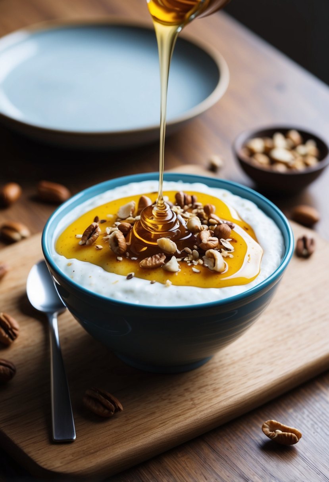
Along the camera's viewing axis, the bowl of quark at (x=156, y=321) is 19.1in out.
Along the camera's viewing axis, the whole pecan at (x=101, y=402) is 20.4in out.
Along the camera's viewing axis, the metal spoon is 21.0in out.
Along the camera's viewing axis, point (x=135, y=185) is 23.5in out.
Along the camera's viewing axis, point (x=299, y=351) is 22.2in out.
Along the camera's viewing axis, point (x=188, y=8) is 19.1in out.
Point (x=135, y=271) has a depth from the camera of 20.1in.
